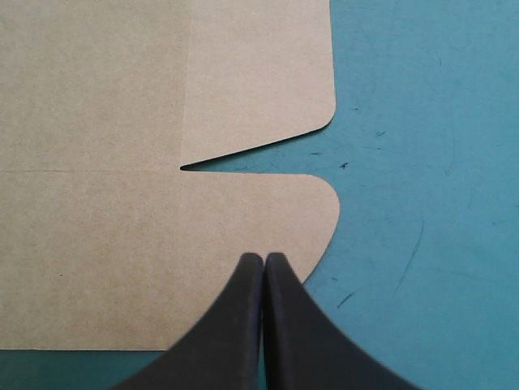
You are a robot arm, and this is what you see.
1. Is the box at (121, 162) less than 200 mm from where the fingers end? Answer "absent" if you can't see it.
yes
